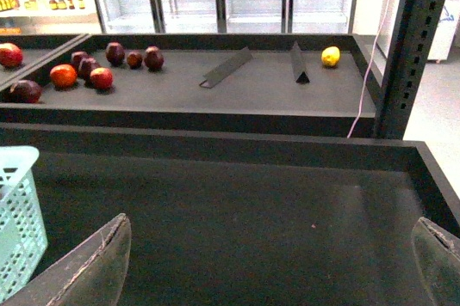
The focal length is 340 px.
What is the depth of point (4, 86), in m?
1.092
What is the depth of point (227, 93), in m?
1.156
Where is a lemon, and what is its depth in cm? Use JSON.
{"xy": [332, 53], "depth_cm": 132.8}
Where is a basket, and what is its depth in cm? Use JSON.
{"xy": [6, 233], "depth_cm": 48.0}
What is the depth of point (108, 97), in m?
1.154
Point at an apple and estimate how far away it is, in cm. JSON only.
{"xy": [8, 55], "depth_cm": 141.7}
